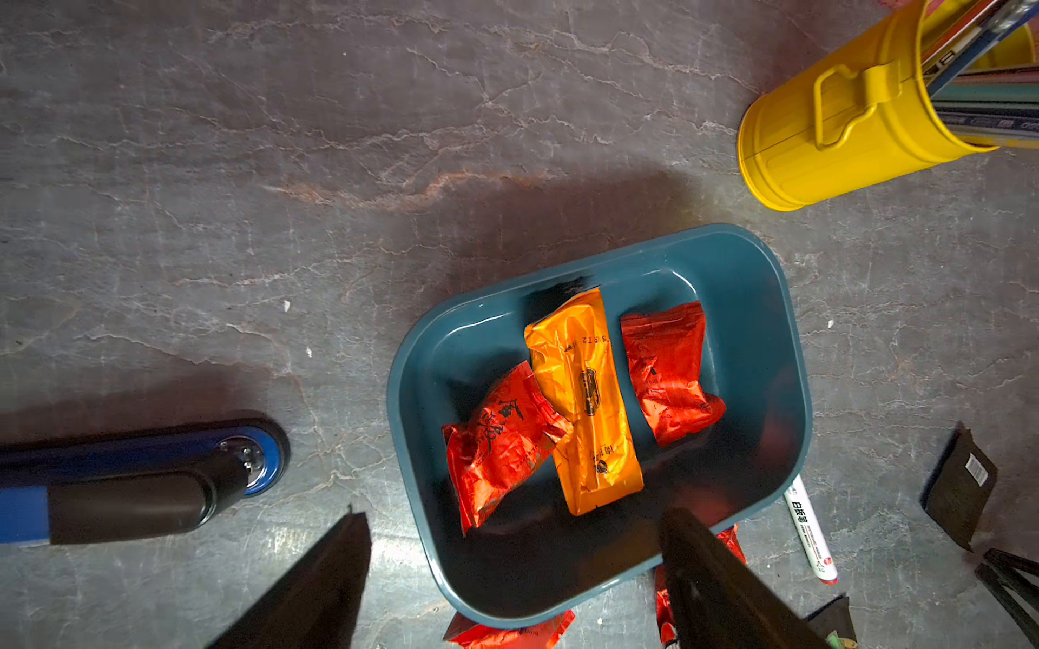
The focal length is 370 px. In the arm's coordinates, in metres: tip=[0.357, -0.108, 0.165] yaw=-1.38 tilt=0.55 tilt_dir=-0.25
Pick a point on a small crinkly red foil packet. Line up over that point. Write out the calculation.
Small crinkly red foil packet: pixel (499, 447)
Where the gripper would land: (459, 409)
Offset right in the picture ≈ 0.019 m
Offset up in the picture ≈ -0.014 m
Picture right, in the arm's axes = (cos(yaw), sin(yaw)) = (cos(-1.38), sin(-1.38)) = (0.190, -0.982)
Picture up, in the arm's axes = (-sin(yaw), cos(yaw)) = (0.982, 0.190)
Move = offset right * picture right + offset up * picture up = 0.019 * (0.190, -0.982) + (-0.014) * (0.982, 0.190) = (-0.010, -0.021) m
Target = tip + move = (0.357, -0.108) + (-0.010, -0.021) = (0.347, -0.129) m
Length of the move = sqrt((-0.010)^2 + (-0.021)^2) = 0.023 m
Lined up to begin with (within 0.02 m)? 0.023 >= 0.02, so no
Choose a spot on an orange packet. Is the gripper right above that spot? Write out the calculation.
Orange packet: pixel (568, 341)
Where the gripper would land: (459, 409)
Offset right in the picture ≈ 0.065 m
Offset up in the picture ≈ 0.041 m
Picture right, in the arm's axes = (cos(yaw), sin(yaw)) = (cos(-1.38), sin(-1.38)) = (0.190, -0.982)
Picture up, in the arm's axes = (-sin(yaw), cos(yaw)) = (0.982, 0.190)
Move = offset right * picture right + offset up * picture up = 0.065 * (0.190, -0.982) + 0.041 * (0.982, 0.190) = (0.053, -0.056) m
Target = tip + move = (0.357, -0.108) + (0.053, -0.056) = (0.410, -0.164) m
Length of the move = sqrt(0.053^2 + (-0.056)^2) = 0.077 m
Lined up (within 0.02 m)? 0.077 >= 0.02, so no
